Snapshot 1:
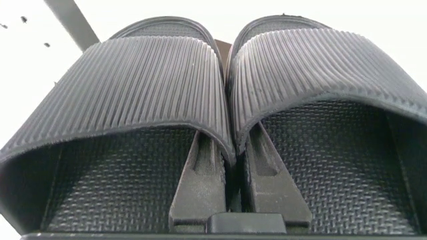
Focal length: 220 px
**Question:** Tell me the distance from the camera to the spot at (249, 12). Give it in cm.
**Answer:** 35.4 centimetres

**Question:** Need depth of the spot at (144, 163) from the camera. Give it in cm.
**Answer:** 10.7 centimetres

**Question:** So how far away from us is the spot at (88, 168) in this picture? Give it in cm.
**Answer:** 9.9 centimetres

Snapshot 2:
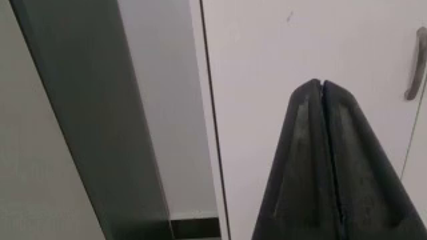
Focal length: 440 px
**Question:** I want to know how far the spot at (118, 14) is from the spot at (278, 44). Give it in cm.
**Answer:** 35.5 centimetres

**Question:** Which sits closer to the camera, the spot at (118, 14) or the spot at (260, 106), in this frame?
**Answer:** the spot at (260, 106)

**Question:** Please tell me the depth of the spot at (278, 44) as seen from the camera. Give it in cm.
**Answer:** 43.7 centimetres

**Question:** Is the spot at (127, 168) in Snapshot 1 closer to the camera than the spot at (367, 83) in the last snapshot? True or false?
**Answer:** true

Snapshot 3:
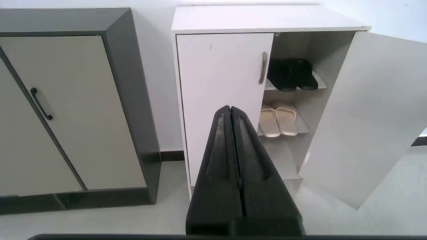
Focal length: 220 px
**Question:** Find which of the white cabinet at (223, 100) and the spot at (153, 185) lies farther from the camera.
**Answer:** the spot at (153, 185)

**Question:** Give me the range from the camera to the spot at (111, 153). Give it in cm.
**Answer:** 74.5 centimetres

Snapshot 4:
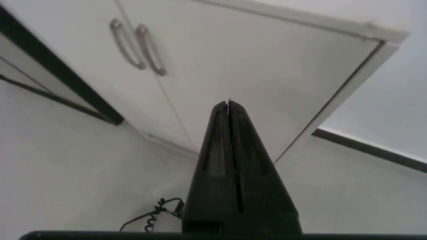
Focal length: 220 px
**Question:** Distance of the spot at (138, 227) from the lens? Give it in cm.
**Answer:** 86.3 centimetres

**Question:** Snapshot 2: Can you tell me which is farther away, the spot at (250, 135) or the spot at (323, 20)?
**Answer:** the spot at (250, 135)

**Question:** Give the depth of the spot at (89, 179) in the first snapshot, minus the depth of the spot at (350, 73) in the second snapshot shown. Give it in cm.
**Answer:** -35.9 centimetres

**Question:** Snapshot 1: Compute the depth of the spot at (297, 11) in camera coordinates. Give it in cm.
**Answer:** 33.4 centimetres

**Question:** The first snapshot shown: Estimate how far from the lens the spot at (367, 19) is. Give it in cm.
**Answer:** 33.8 centimetres

